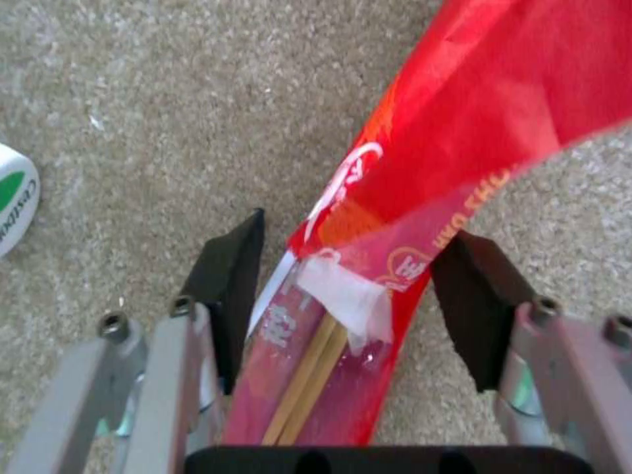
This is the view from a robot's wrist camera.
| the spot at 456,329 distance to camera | 10.5 centimetres. |
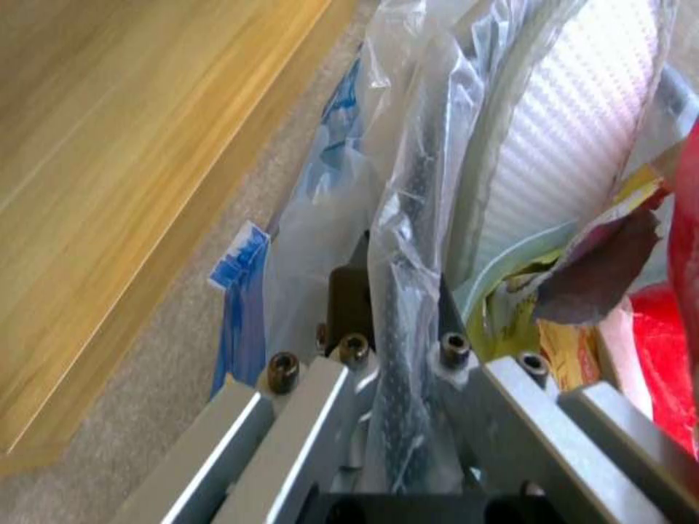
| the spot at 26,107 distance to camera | 35.2 centimetres. |
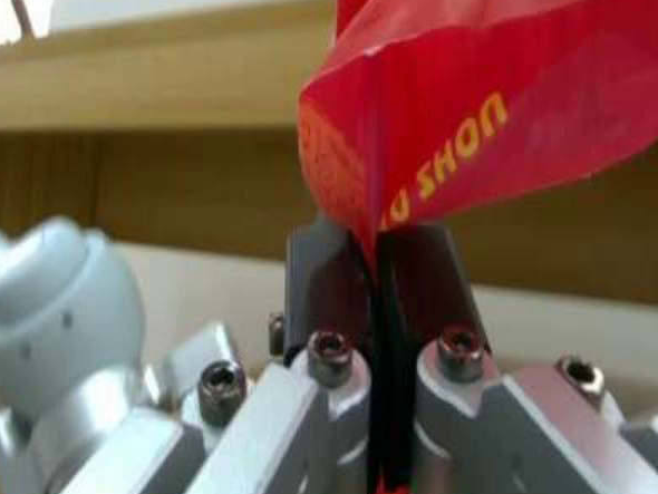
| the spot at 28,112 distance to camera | 70.2 centimetres. |
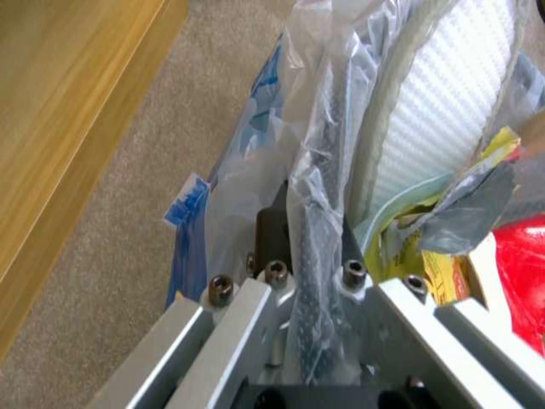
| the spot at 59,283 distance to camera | 40.4 centimetres. |
